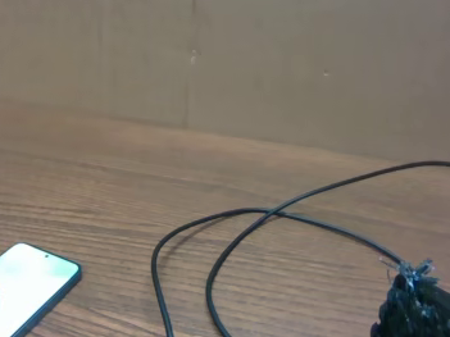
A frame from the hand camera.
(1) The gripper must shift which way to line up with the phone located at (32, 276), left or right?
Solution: left
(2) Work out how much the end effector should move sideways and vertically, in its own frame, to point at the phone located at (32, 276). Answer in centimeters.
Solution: 12.9 to the left / 17.4 down
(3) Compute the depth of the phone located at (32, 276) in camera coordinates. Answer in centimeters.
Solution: 34.4
